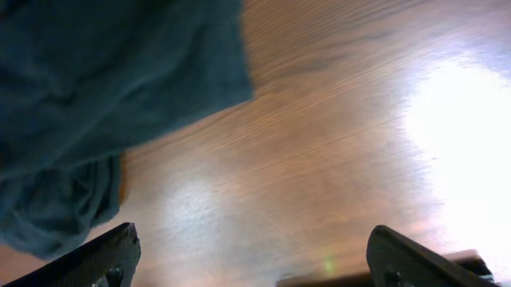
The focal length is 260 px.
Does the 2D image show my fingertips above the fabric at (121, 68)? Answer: No
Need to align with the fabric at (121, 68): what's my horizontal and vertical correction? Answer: 12.4 cm to the left / 3.5 cm up
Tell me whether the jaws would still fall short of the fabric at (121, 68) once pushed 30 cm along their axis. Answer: No
